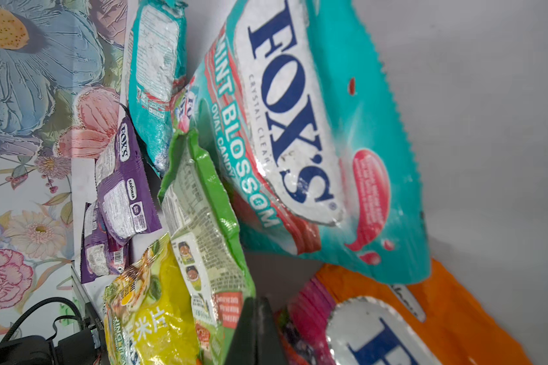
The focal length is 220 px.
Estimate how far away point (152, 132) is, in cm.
19.9
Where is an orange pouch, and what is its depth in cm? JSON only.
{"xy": [369, 335], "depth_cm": 9.2}
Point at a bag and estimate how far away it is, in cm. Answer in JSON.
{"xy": [285, 99], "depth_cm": 8.7}
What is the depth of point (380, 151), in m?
0.072
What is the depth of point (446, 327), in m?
0.086
